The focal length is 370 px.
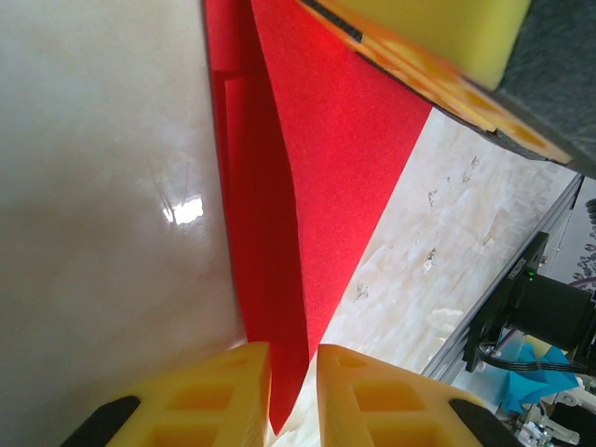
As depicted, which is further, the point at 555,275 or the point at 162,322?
the point at 555,275

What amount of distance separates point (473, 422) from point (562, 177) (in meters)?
0.47

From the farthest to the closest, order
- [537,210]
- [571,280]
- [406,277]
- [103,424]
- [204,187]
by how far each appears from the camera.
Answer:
[571,280]
[537,210]
[406,277]
[204,187]
[103,424]

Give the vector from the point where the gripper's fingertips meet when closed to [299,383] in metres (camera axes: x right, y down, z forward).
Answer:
(0.001, 0.009, 0.006)

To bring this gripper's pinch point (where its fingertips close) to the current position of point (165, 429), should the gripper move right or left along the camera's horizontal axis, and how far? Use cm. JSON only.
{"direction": "left", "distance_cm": 2.1}

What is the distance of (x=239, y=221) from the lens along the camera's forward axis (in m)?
0.08

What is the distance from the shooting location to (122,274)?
7.0 cm

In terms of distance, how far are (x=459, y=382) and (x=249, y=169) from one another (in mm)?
396

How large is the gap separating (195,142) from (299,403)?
110mm

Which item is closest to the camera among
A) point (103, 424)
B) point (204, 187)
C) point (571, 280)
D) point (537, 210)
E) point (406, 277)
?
point (103, 424)

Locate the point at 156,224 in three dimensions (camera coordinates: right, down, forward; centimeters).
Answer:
(-2.6, 0.0, 7.2)

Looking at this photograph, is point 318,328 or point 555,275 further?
point 555,275

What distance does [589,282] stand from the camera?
609mm

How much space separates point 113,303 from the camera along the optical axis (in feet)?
0.23

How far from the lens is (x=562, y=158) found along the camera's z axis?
63mm

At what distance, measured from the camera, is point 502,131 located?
0.248 feet

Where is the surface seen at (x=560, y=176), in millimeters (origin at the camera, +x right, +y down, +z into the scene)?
(302, -56, 407)

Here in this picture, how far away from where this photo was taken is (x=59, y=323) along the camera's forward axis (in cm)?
6.4

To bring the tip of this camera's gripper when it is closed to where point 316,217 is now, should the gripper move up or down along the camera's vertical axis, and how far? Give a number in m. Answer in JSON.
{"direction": "up", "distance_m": 0.037}

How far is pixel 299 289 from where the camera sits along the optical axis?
0.10 metres

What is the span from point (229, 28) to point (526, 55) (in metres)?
0.05

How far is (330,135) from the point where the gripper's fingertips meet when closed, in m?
0.06

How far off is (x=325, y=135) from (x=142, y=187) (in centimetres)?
4.7

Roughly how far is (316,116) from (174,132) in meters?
0.04

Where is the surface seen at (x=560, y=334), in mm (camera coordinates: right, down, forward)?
(251, 101, 339)

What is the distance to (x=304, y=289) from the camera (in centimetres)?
10.3

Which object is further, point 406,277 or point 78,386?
point 406,277
